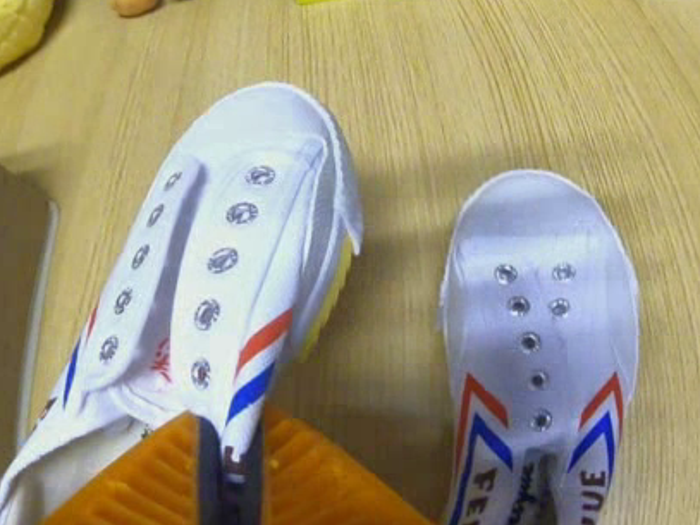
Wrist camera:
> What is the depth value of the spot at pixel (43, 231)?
It's 327 mm away.
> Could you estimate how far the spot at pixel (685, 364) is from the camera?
Around 237 mm.
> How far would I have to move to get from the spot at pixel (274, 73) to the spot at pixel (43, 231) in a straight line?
Estimated: 199 mm.
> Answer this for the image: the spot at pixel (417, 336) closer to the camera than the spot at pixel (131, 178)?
yes
